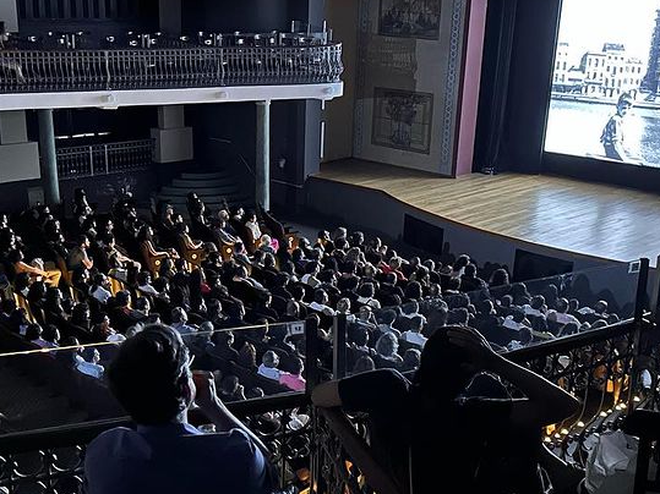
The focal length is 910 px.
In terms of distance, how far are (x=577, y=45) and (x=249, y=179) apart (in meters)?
6.96

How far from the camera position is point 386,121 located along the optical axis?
19.7m

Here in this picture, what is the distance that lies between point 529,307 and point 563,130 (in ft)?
46.5

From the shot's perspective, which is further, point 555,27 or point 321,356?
point 555,27

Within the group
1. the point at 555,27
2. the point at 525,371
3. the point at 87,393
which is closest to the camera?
the point at 525,371

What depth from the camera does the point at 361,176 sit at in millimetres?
18494

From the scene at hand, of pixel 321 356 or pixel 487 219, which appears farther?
pixel 487 219

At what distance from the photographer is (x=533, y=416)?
115 inches

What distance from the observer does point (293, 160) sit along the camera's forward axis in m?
18.8

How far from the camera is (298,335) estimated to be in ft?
13.7

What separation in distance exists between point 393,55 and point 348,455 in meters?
17.1

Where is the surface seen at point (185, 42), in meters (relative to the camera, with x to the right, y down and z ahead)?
(-2.66, -3.75, 16.90)

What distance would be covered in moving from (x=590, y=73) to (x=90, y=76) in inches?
361

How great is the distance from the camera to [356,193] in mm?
17663

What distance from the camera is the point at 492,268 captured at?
451 inches

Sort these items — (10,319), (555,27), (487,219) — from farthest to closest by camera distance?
(555,27), (487,219), (10,319)

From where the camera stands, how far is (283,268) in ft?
38.3

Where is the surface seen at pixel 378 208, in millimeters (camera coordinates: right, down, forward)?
(908, -710, 17191)

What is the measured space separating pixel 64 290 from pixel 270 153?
27.1 feet

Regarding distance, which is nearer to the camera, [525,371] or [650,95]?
[525,371]

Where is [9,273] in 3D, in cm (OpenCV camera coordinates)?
(-458, 37, 1279)

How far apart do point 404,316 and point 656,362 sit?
61.5 inches

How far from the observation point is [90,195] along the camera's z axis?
1864cm
